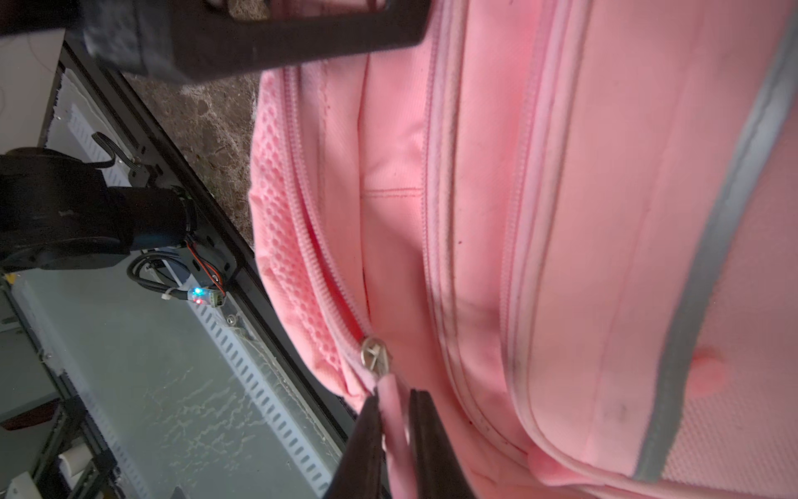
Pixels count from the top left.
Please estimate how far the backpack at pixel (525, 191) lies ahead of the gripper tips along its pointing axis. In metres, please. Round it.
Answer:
0.02
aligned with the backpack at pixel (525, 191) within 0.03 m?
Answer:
no
